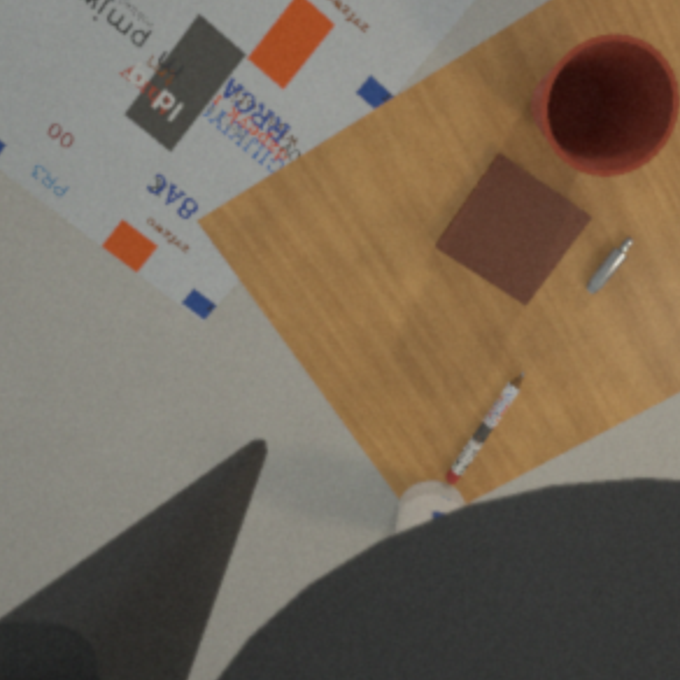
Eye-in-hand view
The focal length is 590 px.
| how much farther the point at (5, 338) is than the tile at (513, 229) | 96 millimeters |
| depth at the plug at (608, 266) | 353 millimeters |
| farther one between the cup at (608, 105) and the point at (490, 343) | the point at (490, 343) |
